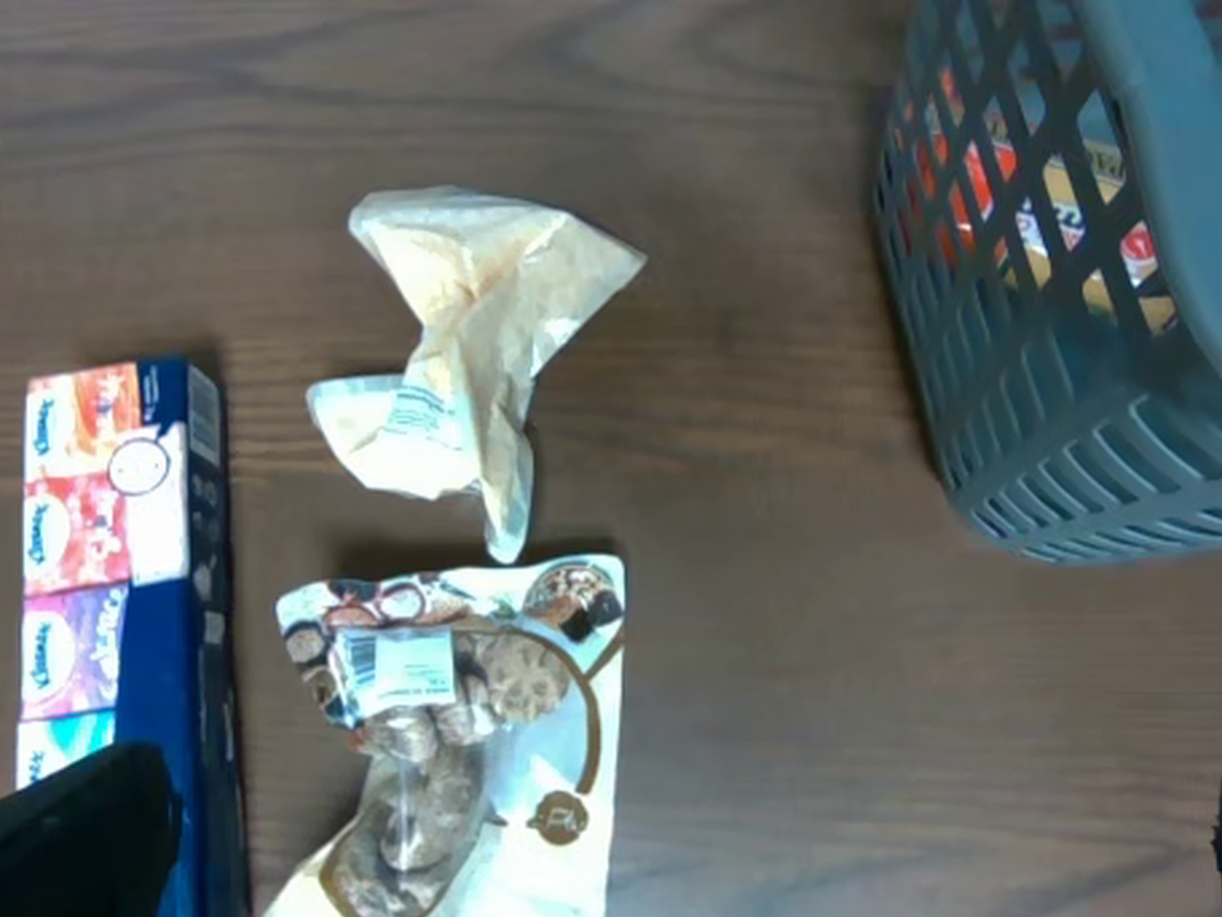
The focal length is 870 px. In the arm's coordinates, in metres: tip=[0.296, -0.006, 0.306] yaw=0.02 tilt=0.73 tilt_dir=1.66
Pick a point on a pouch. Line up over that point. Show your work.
Pouch: pixel (446, 778)
Where the gripper would land: (621, 742)
Offset right in the image ≈ -0.072 m
Offset up in the image ≈ -0.015 m
Image right, in the arm's axes = (cos(yaw), sin(yaw)) = (cos(0.02), sin(0.02)) = (1.000, 0.020)
Image up, in the arm's axes = (-sin(yaw), cos(yaw)) = (-0.020, 1.000)
Move = offset right × image right + offset up × image up = -0.072 × (1.000, 0.020) + (-0.015) × (-0.020, 1.000) = (-0.072, -0.016) m
New position = tip + move = (0.296, -0.006) + (-0.072, -0.016) = (0.224, -0.022) m
Distance to move = √((-0.072)² + (-0.016)²) = 0.074 m
Already lined up (within 0.02 m)? 0.074 ≥ 0.02, so no
